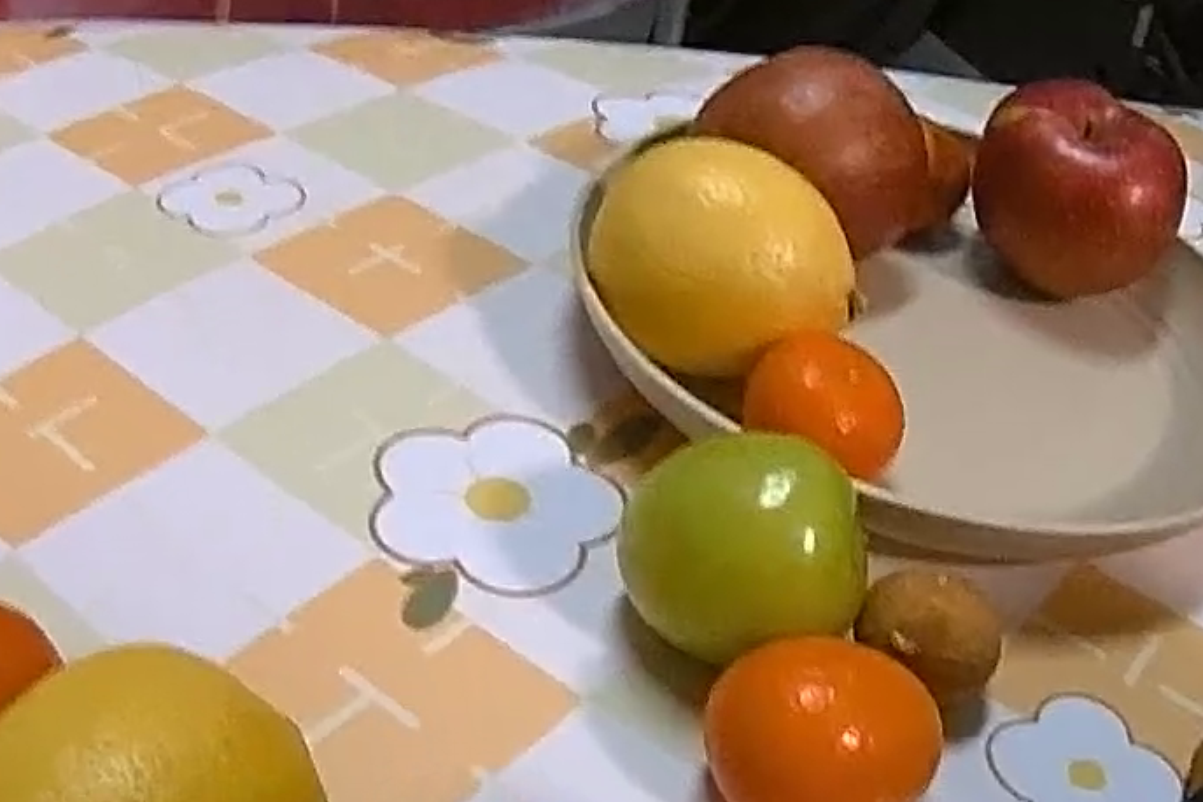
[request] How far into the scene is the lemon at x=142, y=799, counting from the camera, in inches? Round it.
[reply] 6 inches
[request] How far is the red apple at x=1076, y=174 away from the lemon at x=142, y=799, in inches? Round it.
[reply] 11 inches
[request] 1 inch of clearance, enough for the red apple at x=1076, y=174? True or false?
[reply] false
